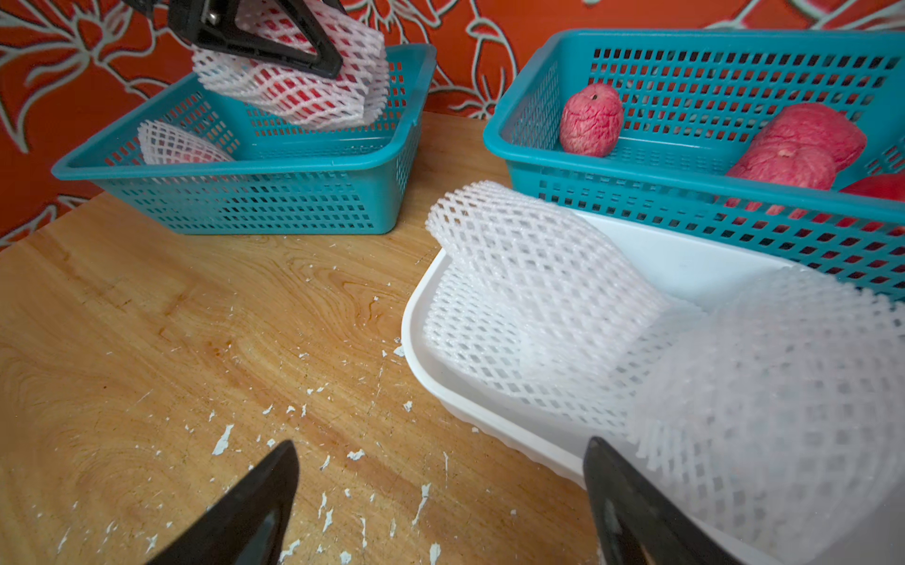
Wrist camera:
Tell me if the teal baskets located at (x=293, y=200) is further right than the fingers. Nope
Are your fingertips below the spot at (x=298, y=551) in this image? Nope
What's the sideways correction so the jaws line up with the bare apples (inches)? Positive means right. 6.3
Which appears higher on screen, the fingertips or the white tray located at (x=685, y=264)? The white tray located at (x=685, y=264)
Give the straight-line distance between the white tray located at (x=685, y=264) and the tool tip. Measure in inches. 8.5
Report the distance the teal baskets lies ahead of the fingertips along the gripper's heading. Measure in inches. 9.5
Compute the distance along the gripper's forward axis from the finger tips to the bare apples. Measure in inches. 12.5
